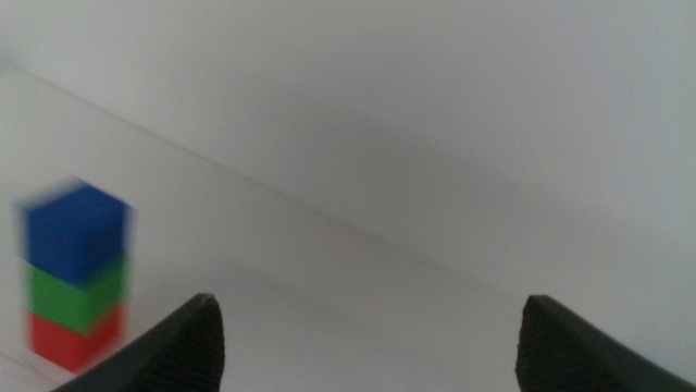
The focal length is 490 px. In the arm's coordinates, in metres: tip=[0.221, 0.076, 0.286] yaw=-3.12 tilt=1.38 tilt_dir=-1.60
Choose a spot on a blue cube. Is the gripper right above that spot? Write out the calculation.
Blue cube: pixel (74, 233)
Going straight down, the gripper lands: below the picture
Offset right in the picture ≈ -0.151 m
Offset up in the picture ≈ 0.175 m
Picture right, in the arm's axes = (cos(yaw), sin(yaw)) = (cos(-3.12), sin(-3.12)) = (-1.000, -0.022)
Picture up, in the arm's axes = (-sin(yaw), cos(yaw)) = (0.022, -1.000)
Move = offset right × picture right + offset up × picture up = -0.151 × (-1.000, -0.022) + 0.175 × (0.022, -1.000) = (0.155, -0.172) m
Goal = tip + move = (0.221, 0.076) + (0.155, -0.172) = (0.376, -0.096) m
Length of the move = √(0.155² + (-0.172)²) = 0.232 m
Lined up (within 0.02 m)? 0.232 ≥ 0.02, so no
